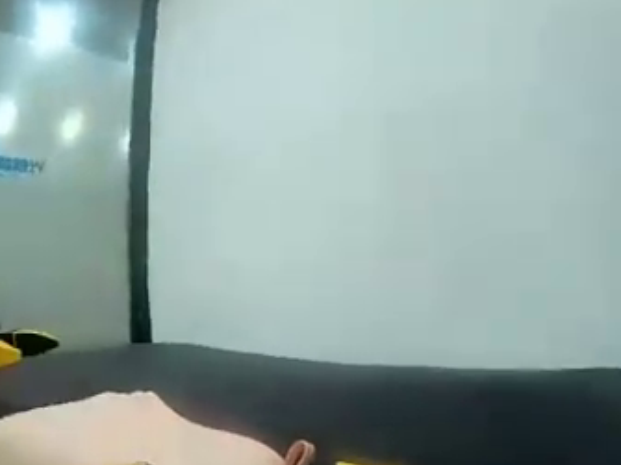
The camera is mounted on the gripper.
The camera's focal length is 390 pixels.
distance from camera to the point at [173, 225] ... 107.6 centimetres.
closer to camera (the point at [23, 58] vs the point at [375, 308]) ... The point at [375, 308].
farther from viewpoint the point at [486, 189] vs the point at [266, 160] ... The point at [266, 160].
